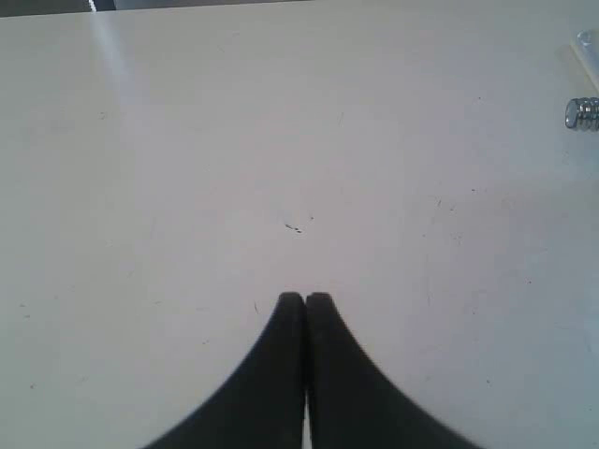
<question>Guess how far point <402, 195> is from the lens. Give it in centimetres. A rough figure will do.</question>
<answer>33 cm.</answer>
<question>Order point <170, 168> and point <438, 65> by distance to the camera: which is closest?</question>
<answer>Should be point <170, 168>.</answer>
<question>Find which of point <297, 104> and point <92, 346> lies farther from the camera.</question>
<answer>Point <297, 104> lies farther out.</answer>
